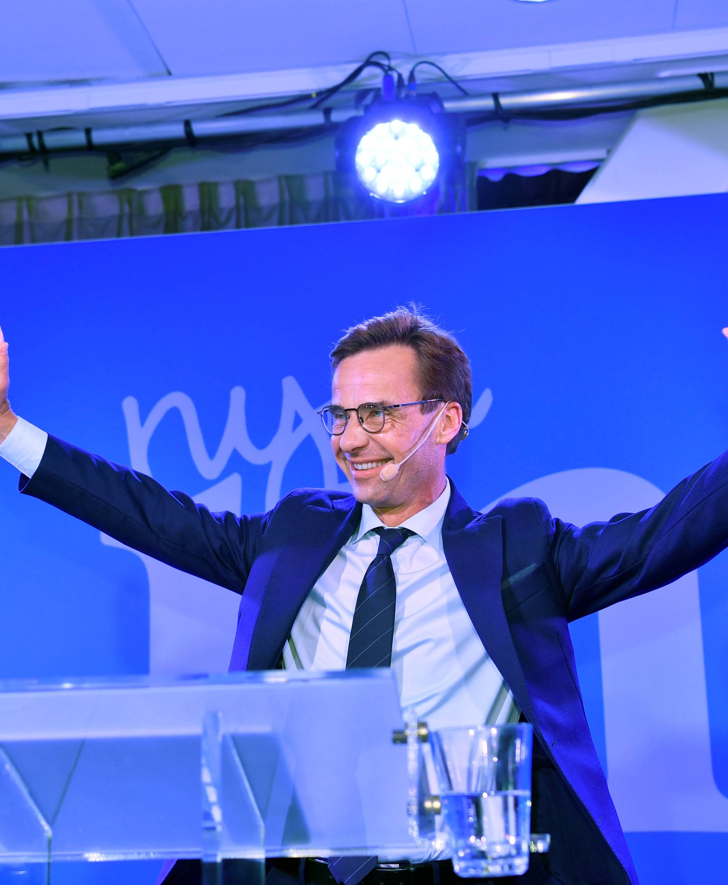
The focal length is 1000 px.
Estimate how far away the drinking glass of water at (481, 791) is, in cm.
127.9
